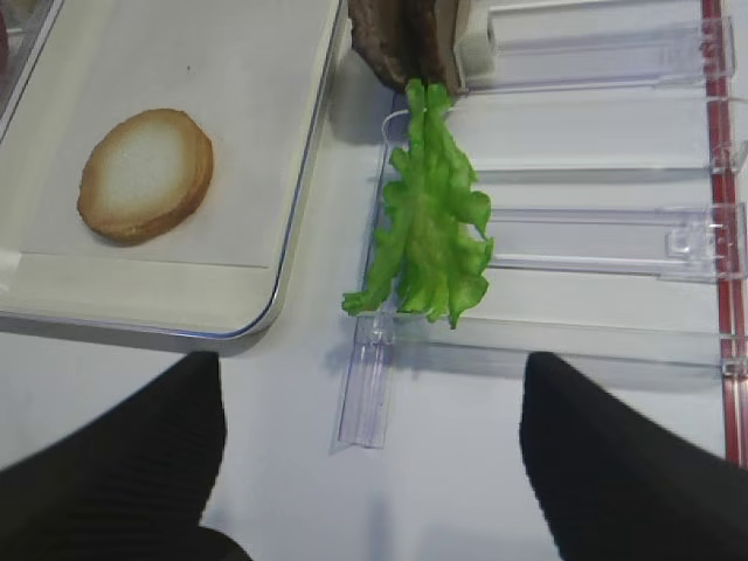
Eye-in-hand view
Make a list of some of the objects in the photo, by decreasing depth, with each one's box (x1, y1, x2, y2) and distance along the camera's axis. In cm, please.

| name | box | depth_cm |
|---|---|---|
| white tray | [0, 0, 346, 339] | 40.5 |
| round bread bun | [77, 109, 213, 244] | 37.6 |
| brown object | [348, 0, 466, 96] | 30.8 |
| green lettuce leaf | [342, 79, 493, 328] | 25.5 |

